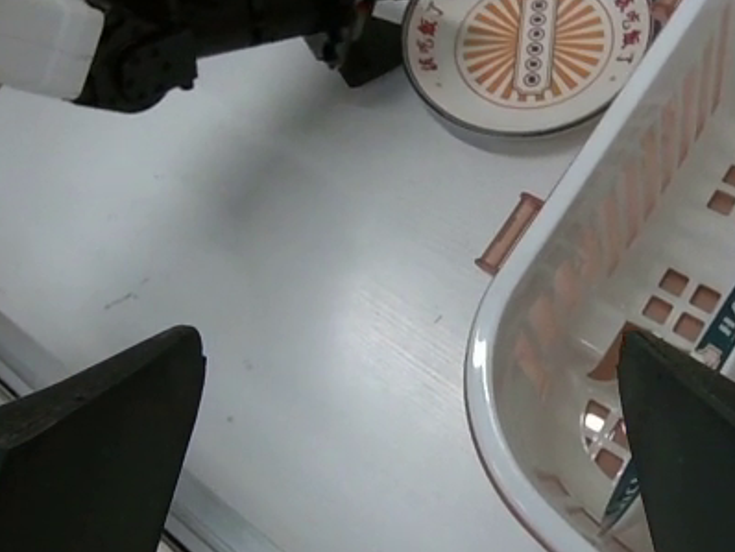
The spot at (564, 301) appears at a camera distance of 0.386 meters.
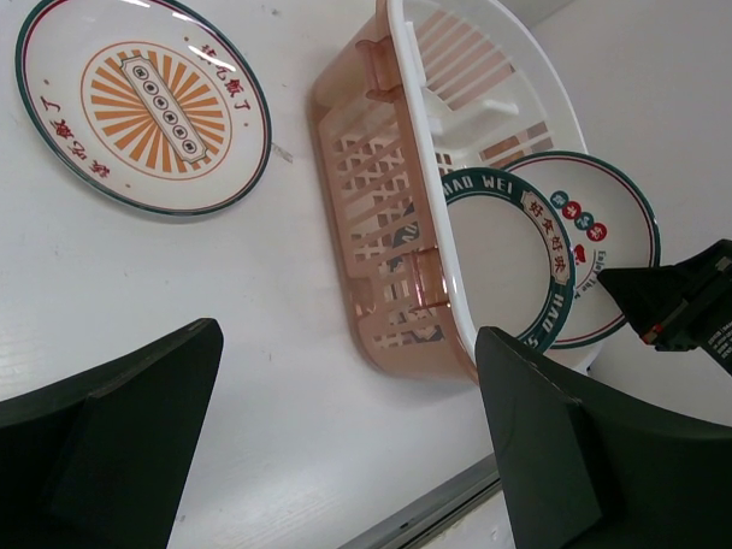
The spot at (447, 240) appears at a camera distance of 0.361 meters.
